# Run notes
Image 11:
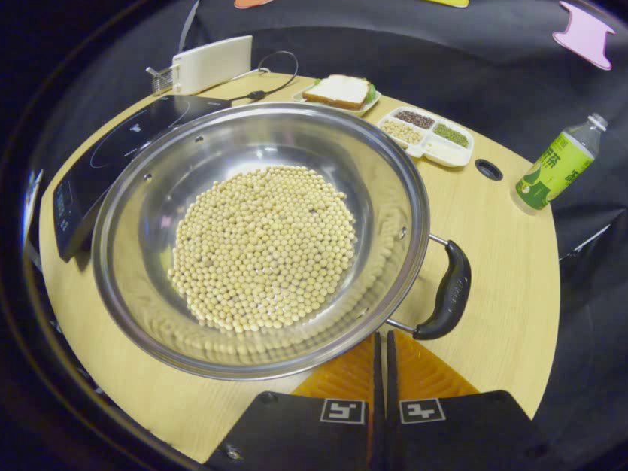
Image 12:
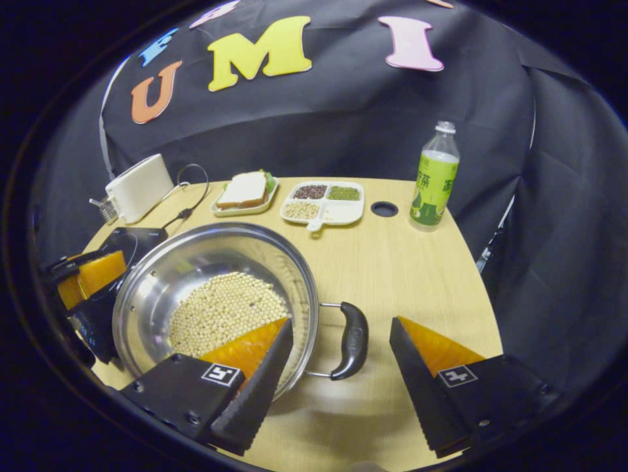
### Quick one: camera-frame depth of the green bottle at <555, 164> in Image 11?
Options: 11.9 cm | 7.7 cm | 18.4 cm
18.4 cm

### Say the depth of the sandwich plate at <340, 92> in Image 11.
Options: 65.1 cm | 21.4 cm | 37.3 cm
37.3 cm

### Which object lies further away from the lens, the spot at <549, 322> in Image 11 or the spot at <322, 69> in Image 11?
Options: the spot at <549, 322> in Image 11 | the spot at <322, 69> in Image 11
the spot at <322, 69> in Image 11

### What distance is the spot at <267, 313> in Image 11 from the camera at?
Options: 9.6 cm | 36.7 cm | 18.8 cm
18.8 cm

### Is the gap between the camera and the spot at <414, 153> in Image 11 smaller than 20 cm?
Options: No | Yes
No

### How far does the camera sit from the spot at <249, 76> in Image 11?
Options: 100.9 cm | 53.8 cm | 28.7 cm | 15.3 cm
53.8 cm

